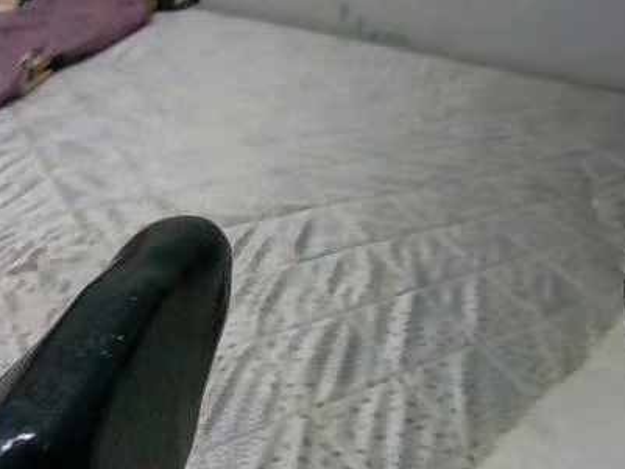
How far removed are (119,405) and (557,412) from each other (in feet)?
1.436

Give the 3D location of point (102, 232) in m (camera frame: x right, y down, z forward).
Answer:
(-0.234, -0.002, 0.743)

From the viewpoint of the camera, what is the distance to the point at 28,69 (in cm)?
104.7

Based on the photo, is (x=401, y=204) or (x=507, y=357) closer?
(x=507, y=357)

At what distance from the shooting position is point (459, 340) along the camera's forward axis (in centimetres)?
63.5

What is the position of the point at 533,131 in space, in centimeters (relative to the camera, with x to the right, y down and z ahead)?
(39.8, -18.5, 109.2)

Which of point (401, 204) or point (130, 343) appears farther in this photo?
point (401, 204)

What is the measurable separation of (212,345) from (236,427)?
1.489 feet

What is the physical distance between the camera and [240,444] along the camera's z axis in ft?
1.699

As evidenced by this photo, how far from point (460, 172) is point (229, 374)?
51.4 centimetres

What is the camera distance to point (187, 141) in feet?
3.091

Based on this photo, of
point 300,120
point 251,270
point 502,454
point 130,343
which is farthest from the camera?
point 300,120

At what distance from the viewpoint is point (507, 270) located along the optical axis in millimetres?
742

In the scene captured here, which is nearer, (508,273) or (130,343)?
(130,343)

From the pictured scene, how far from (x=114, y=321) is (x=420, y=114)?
3.525 feet

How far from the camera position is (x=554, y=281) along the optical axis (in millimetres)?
732

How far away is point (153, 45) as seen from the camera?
1.249 meters

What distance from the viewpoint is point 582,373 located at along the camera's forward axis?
48.4cm

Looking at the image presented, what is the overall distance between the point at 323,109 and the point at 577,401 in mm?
738

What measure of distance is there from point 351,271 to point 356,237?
0.072 m

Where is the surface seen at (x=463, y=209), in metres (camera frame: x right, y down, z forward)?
(0.208, -0.034, 0.848)

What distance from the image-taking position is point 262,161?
0.908 meters

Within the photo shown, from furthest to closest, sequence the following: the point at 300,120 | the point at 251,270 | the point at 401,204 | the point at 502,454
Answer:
the point at 300,120, the point at 401,204, the point at 251,270, the point at 502,454
